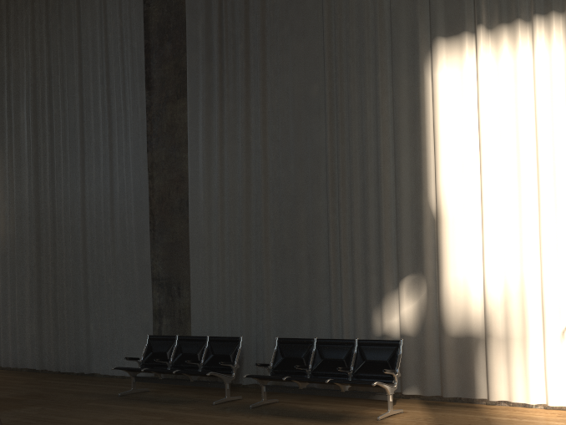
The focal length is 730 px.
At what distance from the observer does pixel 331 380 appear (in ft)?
26.4

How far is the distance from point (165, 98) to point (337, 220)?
397 centimetres

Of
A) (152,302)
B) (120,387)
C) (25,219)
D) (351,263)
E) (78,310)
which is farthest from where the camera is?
(25,219)

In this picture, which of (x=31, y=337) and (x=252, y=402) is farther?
(x=31, y=337)

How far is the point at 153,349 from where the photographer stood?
34.8 feet

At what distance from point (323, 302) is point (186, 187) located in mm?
3215

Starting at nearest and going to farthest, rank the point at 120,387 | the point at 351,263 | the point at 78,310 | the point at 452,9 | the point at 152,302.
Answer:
the point at 452,9
the point at 351,263
the point at 120,387
the point at 152,302
the point at 78,310

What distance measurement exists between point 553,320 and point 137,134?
23.9 ft

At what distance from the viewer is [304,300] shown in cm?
1003

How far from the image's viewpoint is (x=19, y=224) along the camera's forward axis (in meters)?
14.0

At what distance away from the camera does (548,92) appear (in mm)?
8259

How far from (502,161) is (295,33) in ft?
11.6

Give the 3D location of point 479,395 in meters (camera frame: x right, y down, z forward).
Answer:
(2.32, 2.15, 8.44)

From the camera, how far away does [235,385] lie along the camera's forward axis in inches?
428

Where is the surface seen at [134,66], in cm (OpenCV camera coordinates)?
(-243, -238, 1239)

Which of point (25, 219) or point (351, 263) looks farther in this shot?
point (25, 219)

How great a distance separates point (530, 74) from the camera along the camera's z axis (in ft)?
27.7

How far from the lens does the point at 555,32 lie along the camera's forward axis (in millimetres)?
8254

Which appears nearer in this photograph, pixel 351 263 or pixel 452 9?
pixel 452 9

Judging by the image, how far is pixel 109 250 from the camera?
12465 mm

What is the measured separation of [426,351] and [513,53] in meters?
3.65

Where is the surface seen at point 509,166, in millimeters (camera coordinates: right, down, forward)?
(2605, -523, 8451)

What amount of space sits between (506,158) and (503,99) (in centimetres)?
67
